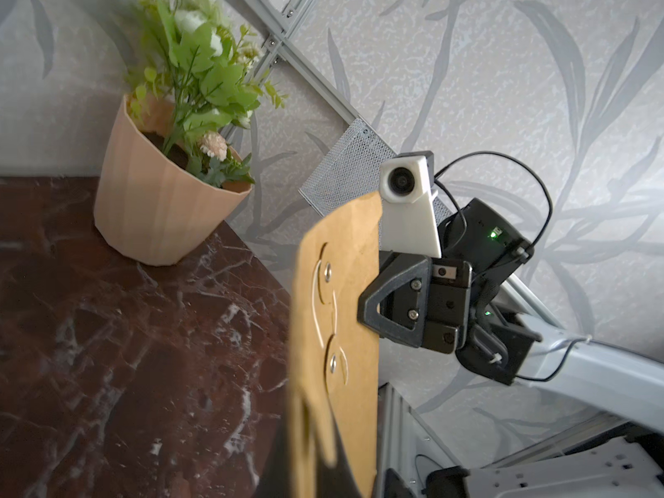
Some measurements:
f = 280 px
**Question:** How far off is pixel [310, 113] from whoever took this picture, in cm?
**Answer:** 65.0cm, roughly.

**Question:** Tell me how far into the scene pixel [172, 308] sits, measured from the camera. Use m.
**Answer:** Estimated at 0.410m.

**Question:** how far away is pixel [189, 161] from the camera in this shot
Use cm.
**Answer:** Pixel [189, 161] sits about 41.9cm away.

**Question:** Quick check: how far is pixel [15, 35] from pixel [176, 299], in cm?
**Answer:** Best guess: 36.0cm.

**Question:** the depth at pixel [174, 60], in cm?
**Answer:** Close to 31.9cm.

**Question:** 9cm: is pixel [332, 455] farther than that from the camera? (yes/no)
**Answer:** No

